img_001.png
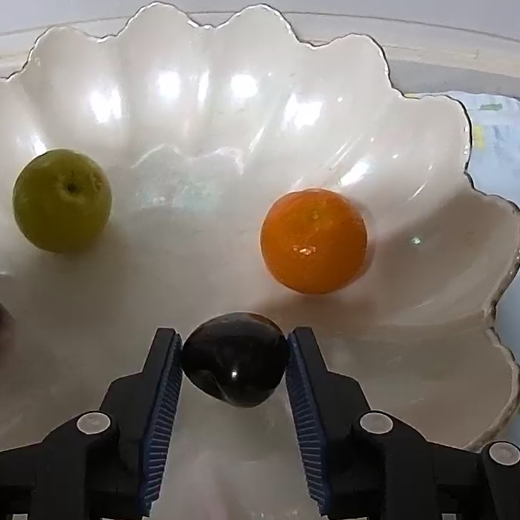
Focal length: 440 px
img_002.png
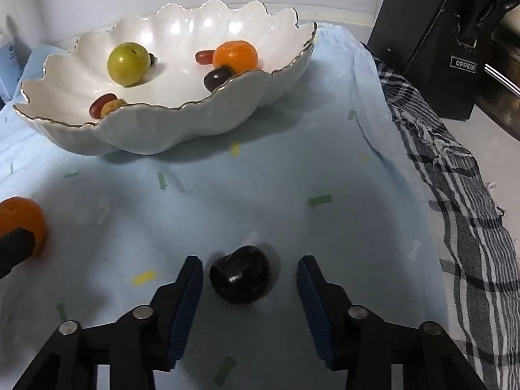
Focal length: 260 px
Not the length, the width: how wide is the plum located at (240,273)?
about 0.028 m

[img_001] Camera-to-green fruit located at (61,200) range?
about 0.179 m

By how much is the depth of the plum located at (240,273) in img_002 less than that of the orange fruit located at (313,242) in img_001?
0.058 m

